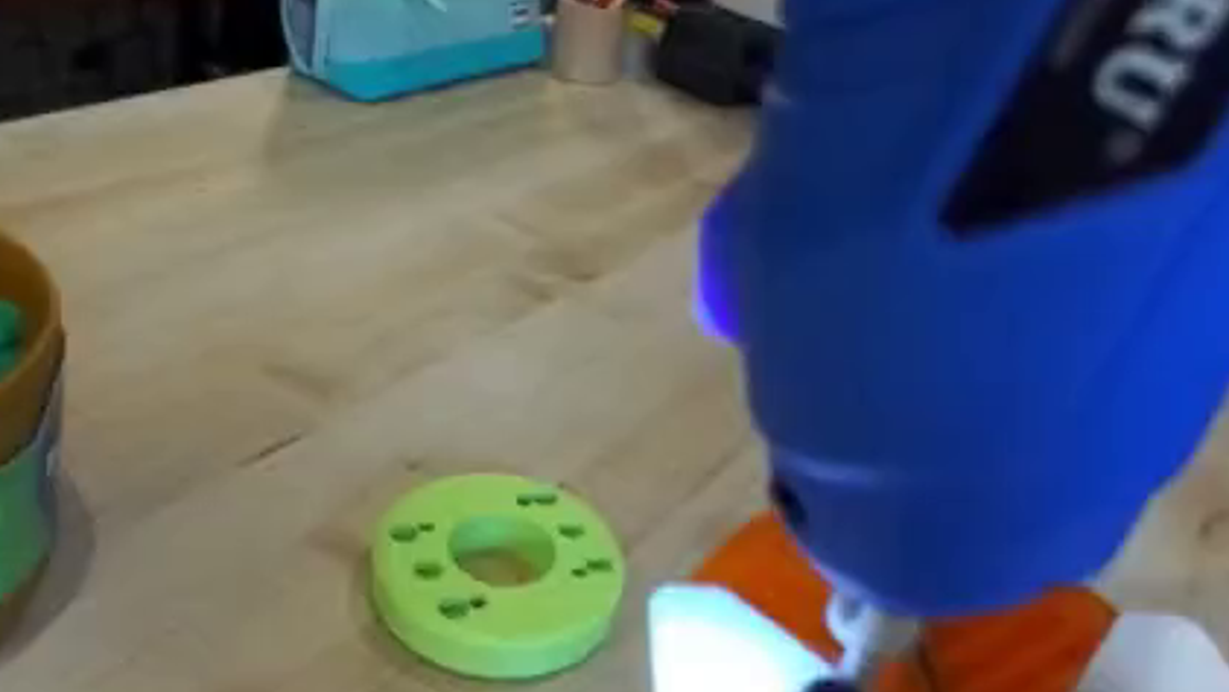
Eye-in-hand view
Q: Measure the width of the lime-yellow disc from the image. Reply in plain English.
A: That'd be about 8.4 cm.
